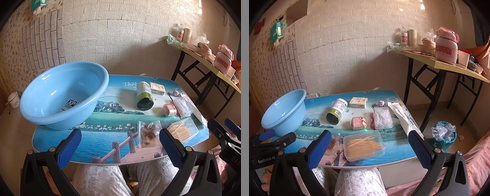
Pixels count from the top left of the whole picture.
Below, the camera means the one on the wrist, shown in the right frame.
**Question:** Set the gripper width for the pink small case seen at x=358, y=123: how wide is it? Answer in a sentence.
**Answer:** I'd put it at 47 mm.

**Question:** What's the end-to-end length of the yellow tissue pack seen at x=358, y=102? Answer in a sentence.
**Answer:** That's around 67 mm.

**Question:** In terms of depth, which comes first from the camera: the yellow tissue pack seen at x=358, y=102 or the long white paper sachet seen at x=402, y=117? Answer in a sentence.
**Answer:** The long white paper sachet is closest.

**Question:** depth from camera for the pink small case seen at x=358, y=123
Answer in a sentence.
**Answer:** The depth is 257 mm.

